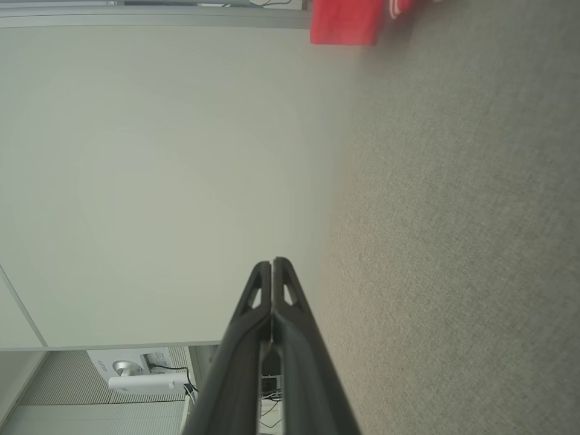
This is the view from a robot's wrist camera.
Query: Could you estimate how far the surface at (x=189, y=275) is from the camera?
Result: 0.911 meters
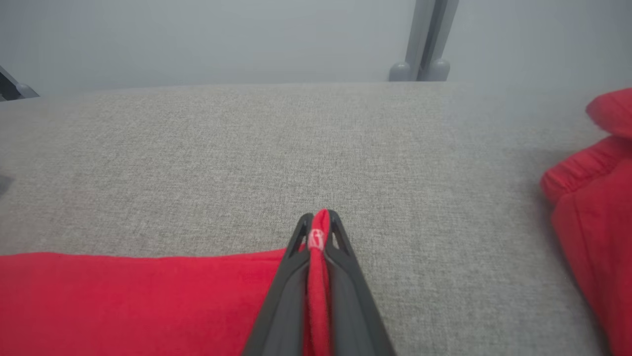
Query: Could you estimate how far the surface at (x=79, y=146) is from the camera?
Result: 0.201 meters
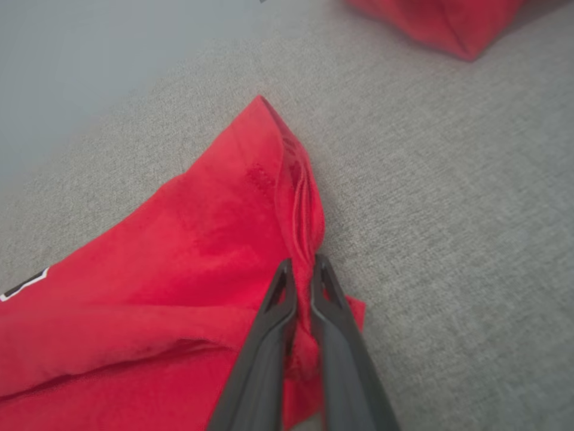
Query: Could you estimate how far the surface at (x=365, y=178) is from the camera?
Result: 0.127 meters
